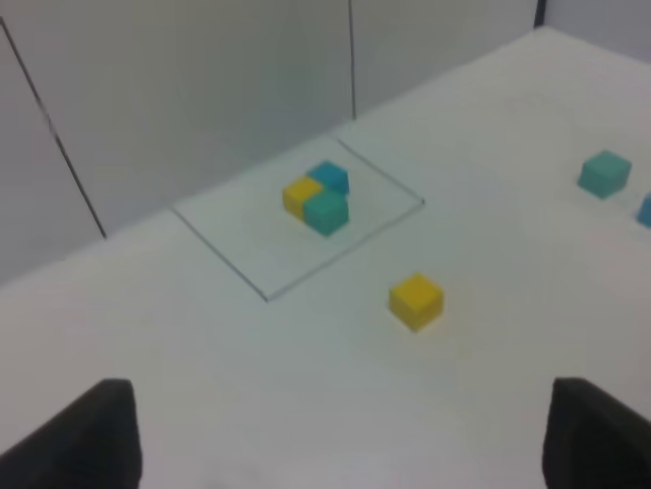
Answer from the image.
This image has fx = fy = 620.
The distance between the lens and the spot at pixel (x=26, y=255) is 65.6 centimeters.
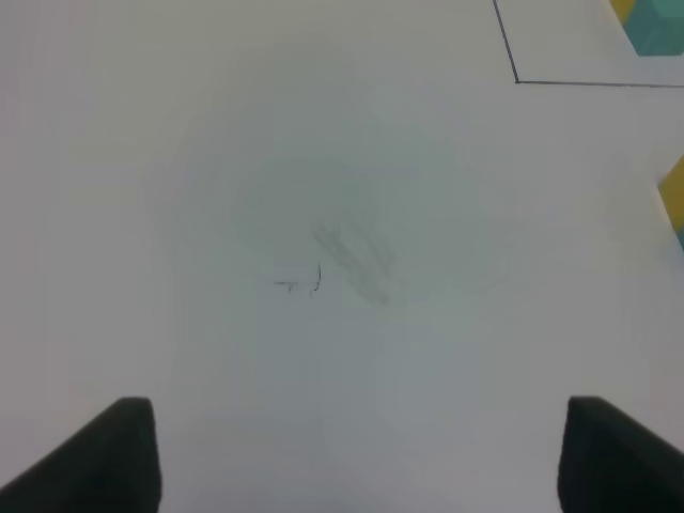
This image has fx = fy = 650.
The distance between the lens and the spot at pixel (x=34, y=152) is 41.9 centimeters.
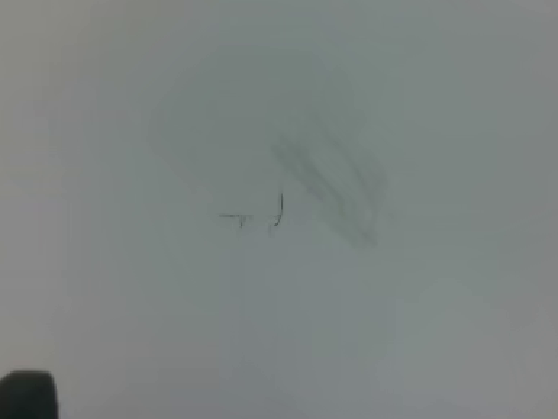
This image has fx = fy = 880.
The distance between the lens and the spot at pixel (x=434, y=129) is 41.0 centimeters.
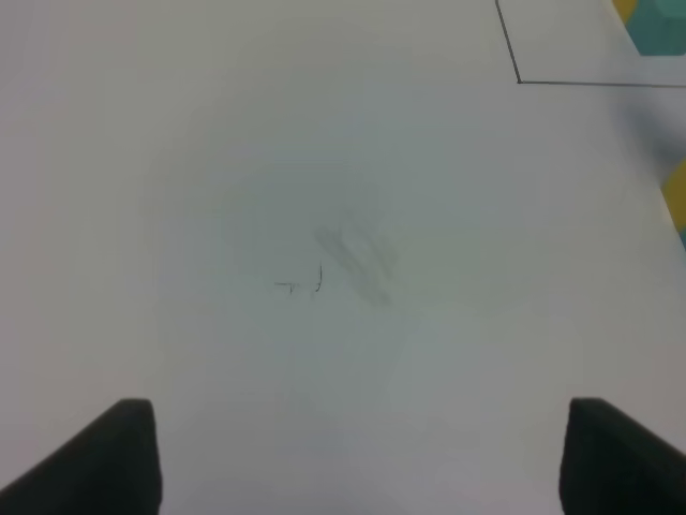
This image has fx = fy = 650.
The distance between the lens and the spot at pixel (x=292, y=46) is 49.4 centimeters.
